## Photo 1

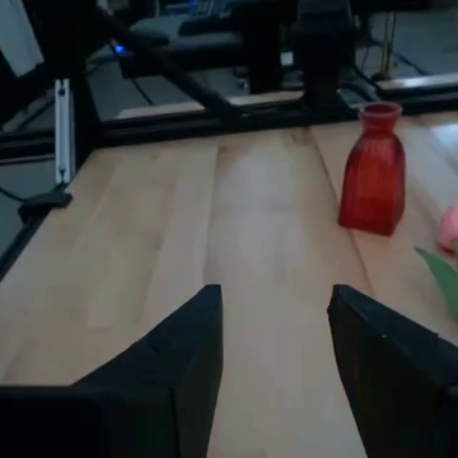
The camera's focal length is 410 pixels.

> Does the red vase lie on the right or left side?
right
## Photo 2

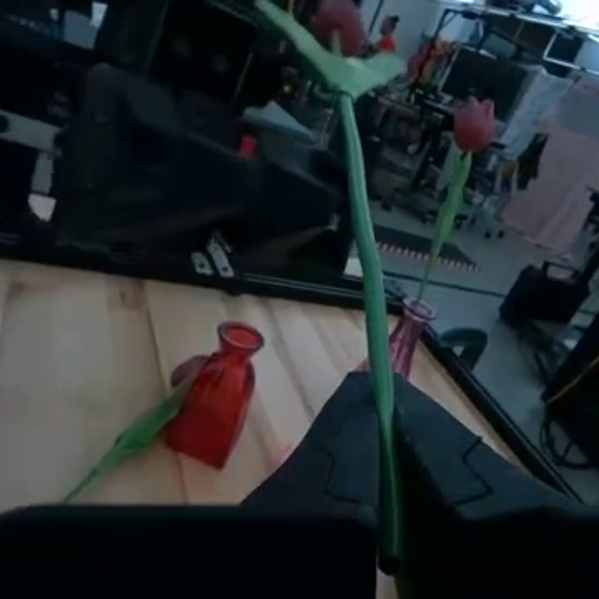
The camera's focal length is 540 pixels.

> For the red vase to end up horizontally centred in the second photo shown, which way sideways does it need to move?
right
